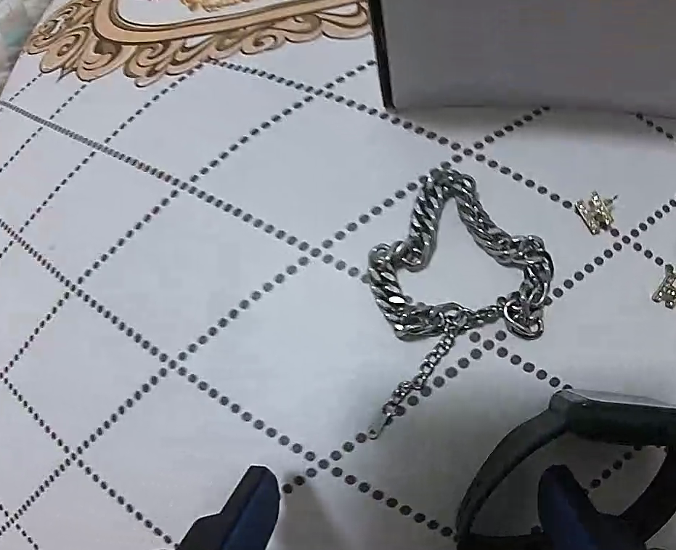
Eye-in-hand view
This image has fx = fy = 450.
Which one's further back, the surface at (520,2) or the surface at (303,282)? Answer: The surface at (303,282)
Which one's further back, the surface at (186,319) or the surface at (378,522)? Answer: The surface at (186,319)
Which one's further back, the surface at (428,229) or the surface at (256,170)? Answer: The surface at (256,170)
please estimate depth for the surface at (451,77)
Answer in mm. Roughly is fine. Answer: About 139 millimetres
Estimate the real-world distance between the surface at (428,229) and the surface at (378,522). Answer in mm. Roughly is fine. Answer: About 92 millimetres
